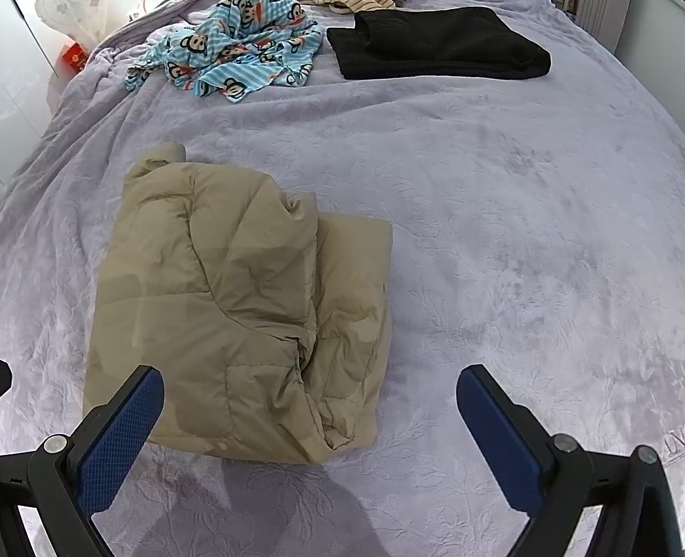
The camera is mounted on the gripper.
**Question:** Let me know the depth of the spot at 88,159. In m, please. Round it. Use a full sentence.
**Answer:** In this image, the depth of the spot at 88,159 is roughly 0.52m.

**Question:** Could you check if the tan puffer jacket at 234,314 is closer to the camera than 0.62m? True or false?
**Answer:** True

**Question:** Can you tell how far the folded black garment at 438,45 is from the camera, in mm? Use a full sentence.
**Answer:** Looking through the camera, the folded black garment at 438,45 is about 588mm away.

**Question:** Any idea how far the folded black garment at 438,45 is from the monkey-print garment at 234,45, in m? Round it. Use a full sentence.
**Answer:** A string stretched from the folded black garment at 438,45 to the monkey-print garment at 234,45 would measure 0.44m.

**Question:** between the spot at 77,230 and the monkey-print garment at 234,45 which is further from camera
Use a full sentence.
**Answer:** Comparing the spot at 77,230 with the monkey-print garment at 234,45, the object at greater depth is the monkey-print garment at 234,45.

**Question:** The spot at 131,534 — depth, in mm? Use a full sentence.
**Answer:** The estimated depth of the spot at 131,534 from the camera is 235mm.

